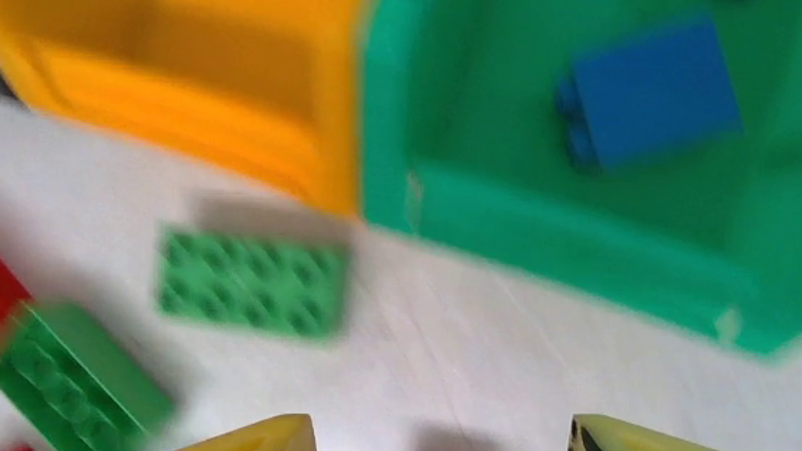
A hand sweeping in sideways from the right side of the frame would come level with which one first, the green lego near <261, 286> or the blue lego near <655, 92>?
The blue lego.

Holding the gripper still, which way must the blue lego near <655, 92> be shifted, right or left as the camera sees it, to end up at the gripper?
Left.

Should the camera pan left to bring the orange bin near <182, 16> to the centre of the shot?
Yes.

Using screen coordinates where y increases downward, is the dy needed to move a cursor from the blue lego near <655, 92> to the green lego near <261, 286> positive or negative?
Positive.

